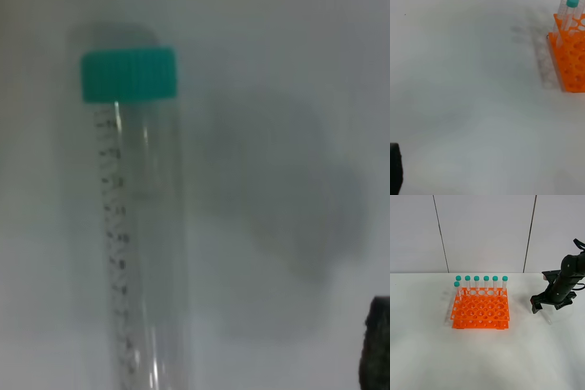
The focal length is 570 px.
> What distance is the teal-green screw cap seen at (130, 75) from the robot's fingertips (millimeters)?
The Euclidean distance from the gripper fingertips to the teal-green screw cap seen at (130, 75) is 64 millimetres.
